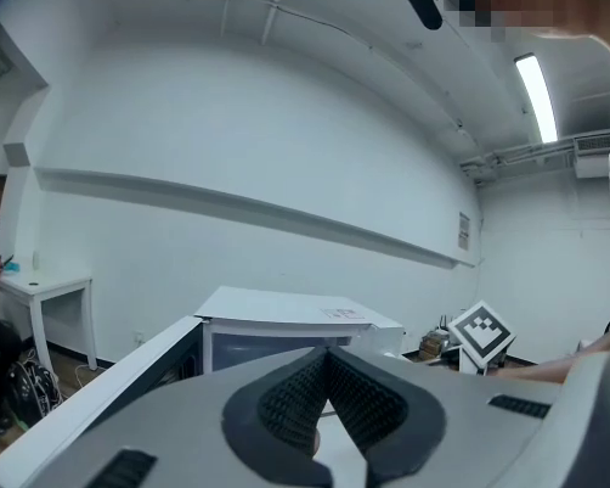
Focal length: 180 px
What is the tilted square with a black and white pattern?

A fiducial marker

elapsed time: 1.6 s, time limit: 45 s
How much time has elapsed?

The elapsed time is 1.6 s.

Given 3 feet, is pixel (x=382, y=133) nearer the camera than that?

no

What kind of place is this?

An indoor room with white walls

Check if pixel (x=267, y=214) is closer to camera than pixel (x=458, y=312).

yes

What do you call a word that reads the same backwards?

A word that reads the same backwards is called a palindrome.

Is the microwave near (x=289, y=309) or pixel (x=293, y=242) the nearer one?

The microwave near (x=289, y=309) is in front.

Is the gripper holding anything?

No, the gripper doesn't appear to be holding anything.

